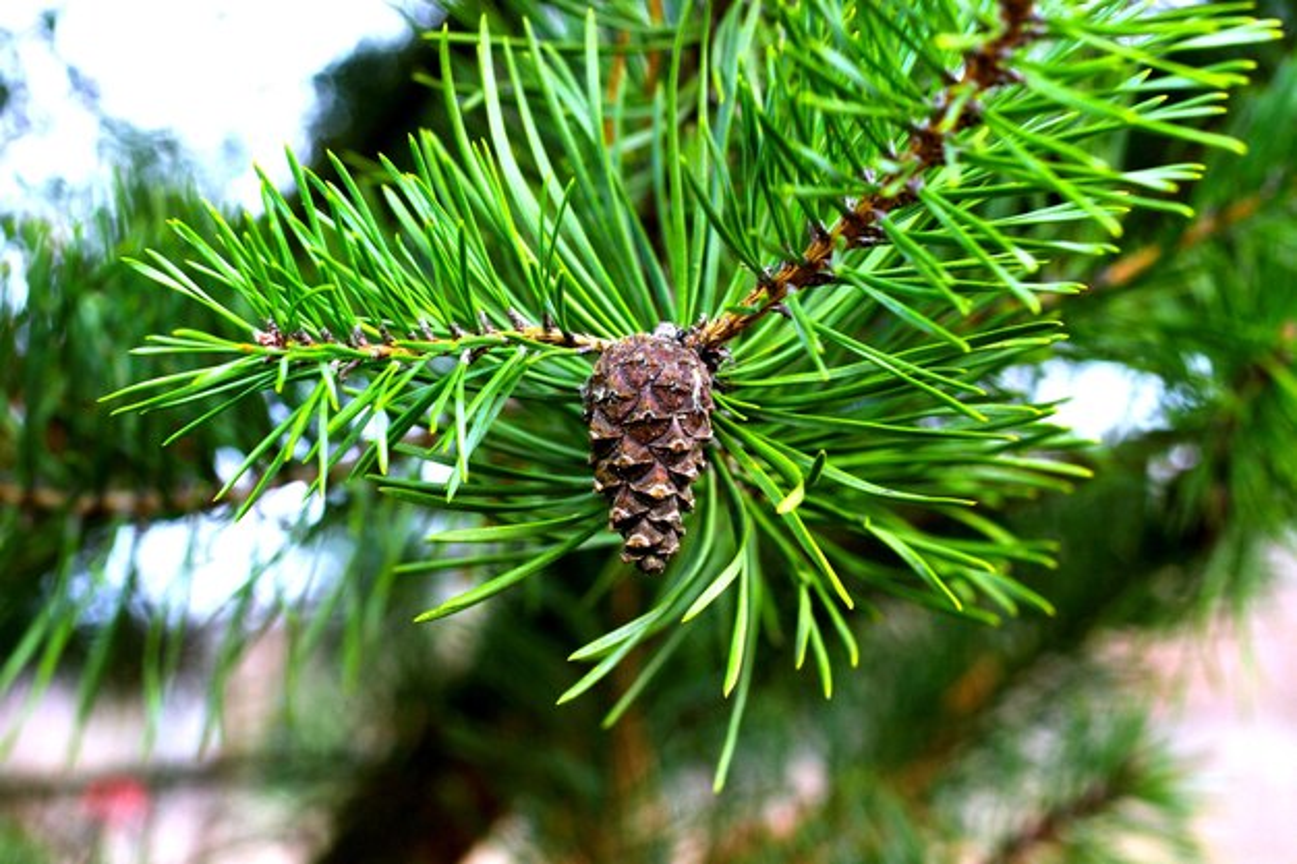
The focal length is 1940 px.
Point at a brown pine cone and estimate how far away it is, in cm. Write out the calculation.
Location: (649, 440)
Endpoints: (647, 572), (649, 336)
Span in pixels = √((649 − 647)² + (572 − 336)²) = 236 px
Physical span ≈ 4.0 cm
Depth = focal length × physical span ÷ span in pixels = 1940 × 4.0 ÷ 236 = 32.9 cm
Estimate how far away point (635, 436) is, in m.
0.329
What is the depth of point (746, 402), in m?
0.353
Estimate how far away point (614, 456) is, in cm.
33.0
